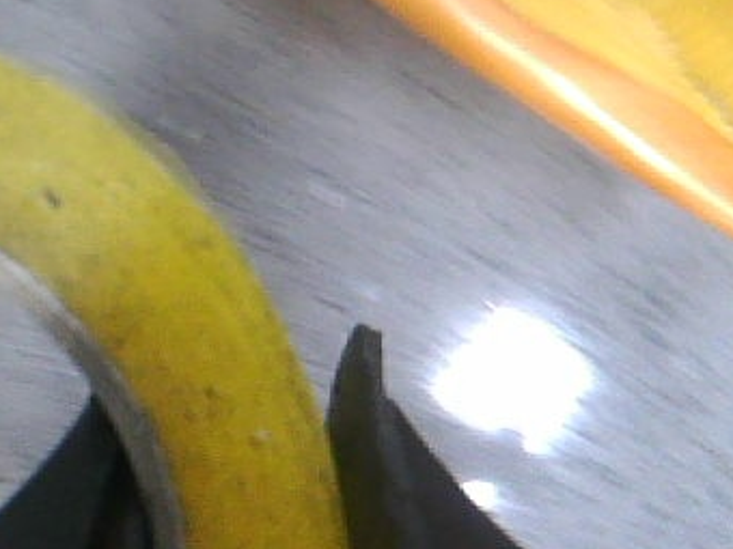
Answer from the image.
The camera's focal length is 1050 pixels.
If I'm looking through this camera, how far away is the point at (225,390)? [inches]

3.9 inches

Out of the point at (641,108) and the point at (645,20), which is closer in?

the point at (641,108)

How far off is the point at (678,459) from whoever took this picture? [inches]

9.0 inches

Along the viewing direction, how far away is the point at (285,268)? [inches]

8.9 inches

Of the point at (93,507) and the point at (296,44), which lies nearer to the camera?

the point at (93,507)

